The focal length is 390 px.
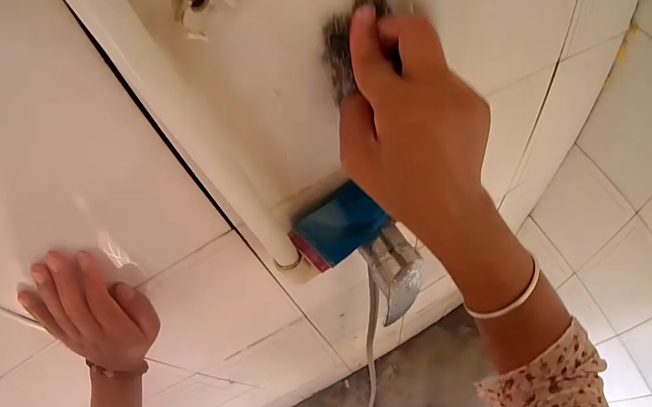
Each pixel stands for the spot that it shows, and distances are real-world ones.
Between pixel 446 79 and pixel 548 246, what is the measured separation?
2.865ft

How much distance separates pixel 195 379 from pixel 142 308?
0.335 m

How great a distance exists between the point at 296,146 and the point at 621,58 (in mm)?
546

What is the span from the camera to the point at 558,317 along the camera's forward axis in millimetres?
253

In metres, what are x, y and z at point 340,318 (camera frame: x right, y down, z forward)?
(0.026, 0.202, 0.657)

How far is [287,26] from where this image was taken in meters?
0.198

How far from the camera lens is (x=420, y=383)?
128.5cm

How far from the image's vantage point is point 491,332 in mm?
277

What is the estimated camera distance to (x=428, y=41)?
0.611ft

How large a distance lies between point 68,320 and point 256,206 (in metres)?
0.178

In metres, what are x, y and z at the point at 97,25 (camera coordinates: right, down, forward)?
(-0.092, -0.075, 0.125)

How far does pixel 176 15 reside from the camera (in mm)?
157

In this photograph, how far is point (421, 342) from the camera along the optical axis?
1365 millimetres

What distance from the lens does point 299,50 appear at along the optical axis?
21.5cm

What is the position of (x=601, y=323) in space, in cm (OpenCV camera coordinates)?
(68.6, 27.8, 73.7)

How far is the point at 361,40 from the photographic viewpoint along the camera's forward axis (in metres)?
0.205
